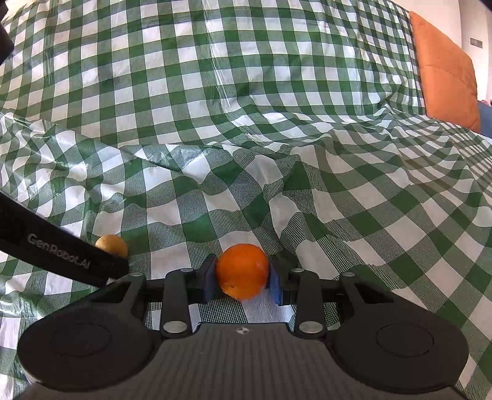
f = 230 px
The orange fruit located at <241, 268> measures 0.030m across.
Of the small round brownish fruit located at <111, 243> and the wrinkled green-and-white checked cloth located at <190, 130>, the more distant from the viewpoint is the wrinkled green-and-white checked cloth.
